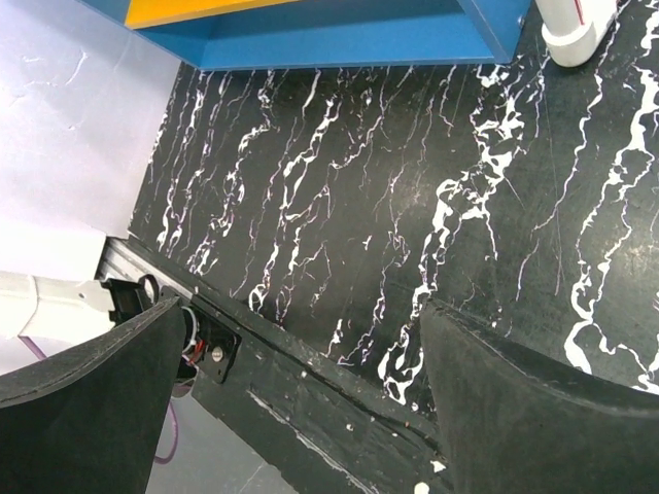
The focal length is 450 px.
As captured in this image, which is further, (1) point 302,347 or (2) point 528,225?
(1) point 302,347

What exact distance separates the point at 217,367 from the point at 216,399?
4.1cm

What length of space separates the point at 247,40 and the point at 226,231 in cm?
28.4

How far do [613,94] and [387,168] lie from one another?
204 mm

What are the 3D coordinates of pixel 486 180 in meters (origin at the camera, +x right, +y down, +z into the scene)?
(0.142, -0.060, 0.413)

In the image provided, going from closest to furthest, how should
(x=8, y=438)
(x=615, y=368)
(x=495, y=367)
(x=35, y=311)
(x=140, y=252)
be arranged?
(x=8, y=438) < (x=495, y=367) < (x=615, y=368) < (x=35, y=311) < (x=140, y=252)

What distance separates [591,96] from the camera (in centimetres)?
37.3

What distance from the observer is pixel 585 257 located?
35.5 centimetres

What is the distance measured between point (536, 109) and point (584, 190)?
85mm

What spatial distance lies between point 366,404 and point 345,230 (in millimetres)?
186

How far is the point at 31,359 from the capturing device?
772 millimetres

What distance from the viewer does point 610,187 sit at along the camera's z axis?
13.91 inches

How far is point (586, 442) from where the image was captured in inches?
2.47

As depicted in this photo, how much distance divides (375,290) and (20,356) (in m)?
0.684

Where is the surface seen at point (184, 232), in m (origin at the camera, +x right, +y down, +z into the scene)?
(-0.227, -0.023, 0.688)

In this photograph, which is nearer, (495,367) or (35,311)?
(495,367)

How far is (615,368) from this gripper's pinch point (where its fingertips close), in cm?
29.7

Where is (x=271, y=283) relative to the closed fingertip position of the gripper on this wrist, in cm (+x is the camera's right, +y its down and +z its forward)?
(-5.8, 2.7, 40.6)

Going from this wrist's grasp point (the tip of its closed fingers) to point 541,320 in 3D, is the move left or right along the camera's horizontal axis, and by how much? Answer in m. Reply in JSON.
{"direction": "right", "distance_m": 0.185}

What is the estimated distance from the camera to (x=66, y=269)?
789 millimetres

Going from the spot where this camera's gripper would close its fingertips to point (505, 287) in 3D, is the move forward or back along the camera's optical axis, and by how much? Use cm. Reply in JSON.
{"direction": "forward", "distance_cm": 23.9}

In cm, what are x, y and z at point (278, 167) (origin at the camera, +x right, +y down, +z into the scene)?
(-6.7, -10.4, 58.2)

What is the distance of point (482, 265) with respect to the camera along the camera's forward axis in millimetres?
402

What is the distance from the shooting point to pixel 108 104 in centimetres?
75.0

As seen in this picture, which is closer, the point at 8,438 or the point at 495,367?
the point at 8,438

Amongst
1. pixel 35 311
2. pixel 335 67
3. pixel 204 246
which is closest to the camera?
pixel 35 311

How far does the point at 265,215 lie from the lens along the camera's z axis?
0.583 meters
